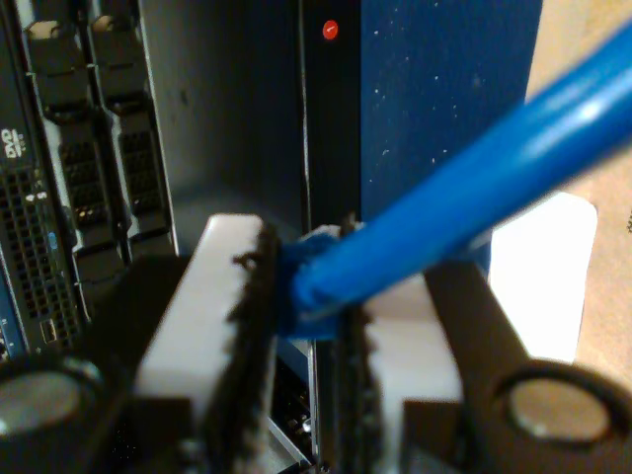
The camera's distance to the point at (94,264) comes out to 12.6 in.
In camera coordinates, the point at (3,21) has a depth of 10.3 in.
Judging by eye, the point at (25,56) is 10.7 in from the camera.
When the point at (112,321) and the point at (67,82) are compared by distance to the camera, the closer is the point at (112,321).
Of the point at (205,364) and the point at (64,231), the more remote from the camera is the point at (64,231).
